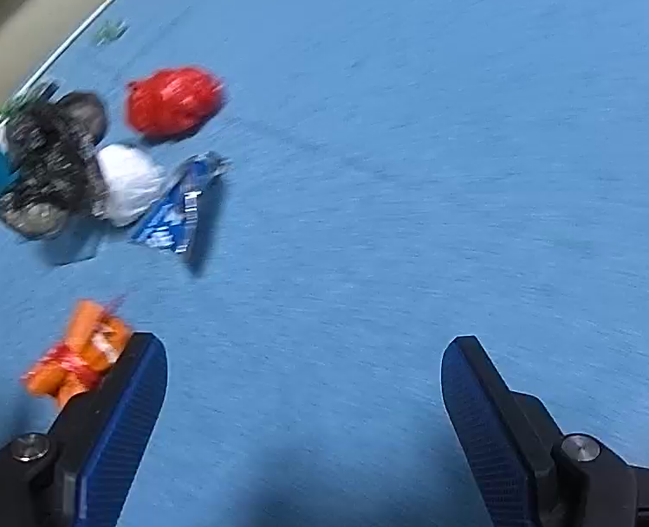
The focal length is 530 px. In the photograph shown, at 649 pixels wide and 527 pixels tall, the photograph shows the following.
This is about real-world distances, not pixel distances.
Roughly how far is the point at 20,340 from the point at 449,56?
36.7cm

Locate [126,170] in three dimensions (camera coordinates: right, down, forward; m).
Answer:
(-0.131, -0.060, 0.331)

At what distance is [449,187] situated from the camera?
0.868ft

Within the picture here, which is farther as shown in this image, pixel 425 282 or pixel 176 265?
pixel 176 265

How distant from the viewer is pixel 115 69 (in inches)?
21.15

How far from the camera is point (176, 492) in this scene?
0.237 metres

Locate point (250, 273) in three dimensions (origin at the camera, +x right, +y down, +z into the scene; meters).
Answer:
(-0.040, 0.006, 0.292)

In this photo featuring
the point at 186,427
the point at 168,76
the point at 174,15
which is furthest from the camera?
the point at 174,15

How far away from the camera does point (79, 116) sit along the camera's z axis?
1.100ft

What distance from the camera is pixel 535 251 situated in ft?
0.740

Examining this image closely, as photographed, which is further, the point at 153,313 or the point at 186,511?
the point at 153,313

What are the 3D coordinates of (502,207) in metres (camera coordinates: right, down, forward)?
(0.086, -0.025, 0.244)

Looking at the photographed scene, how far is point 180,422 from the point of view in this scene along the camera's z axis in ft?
0.848

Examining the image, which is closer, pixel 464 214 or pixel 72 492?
pixel 72 492

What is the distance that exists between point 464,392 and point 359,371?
4.95 inches

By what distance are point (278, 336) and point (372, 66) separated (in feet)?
0.640

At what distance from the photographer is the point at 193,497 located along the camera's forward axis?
0.232 m

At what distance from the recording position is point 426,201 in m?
0.266

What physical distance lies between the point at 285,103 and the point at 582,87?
200 millimetres

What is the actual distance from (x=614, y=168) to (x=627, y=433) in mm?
124

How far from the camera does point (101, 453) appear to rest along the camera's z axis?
0.268ft

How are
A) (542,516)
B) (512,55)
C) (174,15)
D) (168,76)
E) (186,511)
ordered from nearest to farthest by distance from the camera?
(542,516) < (186,511) < (512,55) < (168,76) < (174,15)

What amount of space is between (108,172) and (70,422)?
10.66 inches
